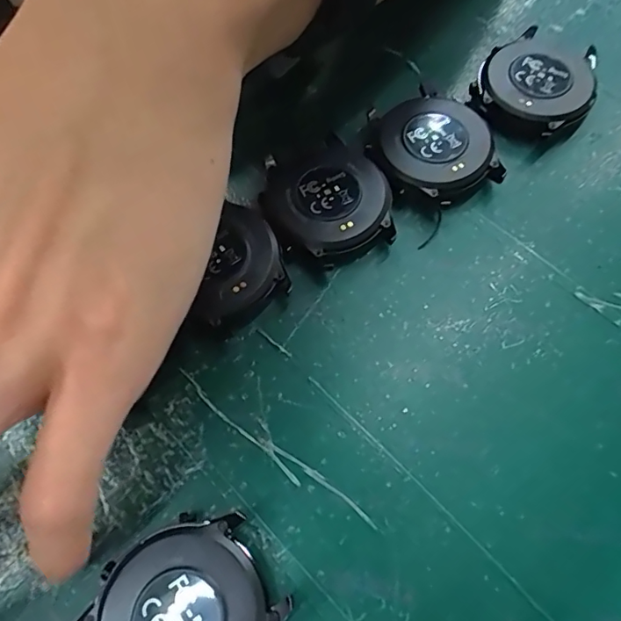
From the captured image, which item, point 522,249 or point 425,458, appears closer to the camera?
point 425,458

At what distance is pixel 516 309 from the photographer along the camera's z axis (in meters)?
0.170

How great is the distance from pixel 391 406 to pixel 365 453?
1.7 centimetres

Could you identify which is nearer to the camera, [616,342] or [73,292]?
[73,292]

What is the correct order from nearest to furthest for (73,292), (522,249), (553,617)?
(73,292), (553,617), (522,249)

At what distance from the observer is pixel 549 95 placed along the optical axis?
193 millimetres

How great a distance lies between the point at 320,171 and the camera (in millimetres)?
183

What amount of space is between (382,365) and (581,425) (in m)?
0.062

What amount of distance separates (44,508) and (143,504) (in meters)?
0.043

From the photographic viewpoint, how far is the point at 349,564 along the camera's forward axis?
14.3 centimetres

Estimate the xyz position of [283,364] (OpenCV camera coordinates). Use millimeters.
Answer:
(-9, 18, 166)

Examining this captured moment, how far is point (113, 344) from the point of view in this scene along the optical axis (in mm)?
112

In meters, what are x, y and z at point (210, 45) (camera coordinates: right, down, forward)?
(-0.022, -0.059, 0.111)

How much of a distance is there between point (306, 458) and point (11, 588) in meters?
0.091

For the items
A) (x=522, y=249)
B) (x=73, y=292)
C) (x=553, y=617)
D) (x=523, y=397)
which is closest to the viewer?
(x=73, y=292)

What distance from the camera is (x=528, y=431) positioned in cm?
15.3

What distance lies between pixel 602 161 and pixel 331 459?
15.3 centimetres

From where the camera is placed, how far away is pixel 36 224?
0.347 feet

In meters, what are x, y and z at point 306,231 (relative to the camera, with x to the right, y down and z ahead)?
(-0.001, -0.028, 0.175)

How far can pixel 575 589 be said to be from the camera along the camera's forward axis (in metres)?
0.139

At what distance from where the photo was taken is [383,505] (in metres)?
0.149

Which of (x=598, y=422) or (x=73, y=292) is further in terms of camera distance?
(x=598, y=422)

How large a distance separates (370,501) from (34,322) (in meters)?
0.102
